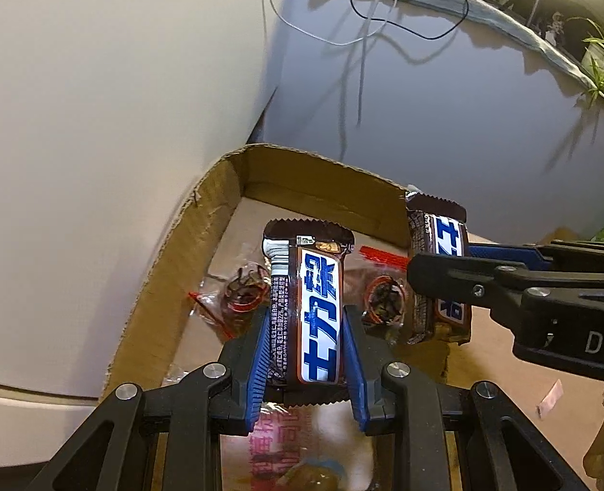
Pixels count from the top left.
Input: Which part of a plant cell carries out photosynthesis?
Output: The chloroplast
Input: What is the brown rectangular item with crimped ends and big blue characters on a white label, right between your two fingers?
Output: It's a wrapped snack bar that looks like a Snickers.
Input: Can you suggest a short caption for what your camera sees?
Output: Gripping a snack over an open box
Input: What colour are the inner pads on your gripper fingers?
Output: Blue
Input: Say the depth of the spot at pixel x=102, y=36. Give it in cm.
Output: Roughly 9.2 cm.
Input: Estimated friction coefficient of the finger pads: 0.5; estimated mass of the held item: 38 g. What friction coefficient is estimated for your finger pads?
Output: The finger pads' friction coefficient is estimated at 0.5.
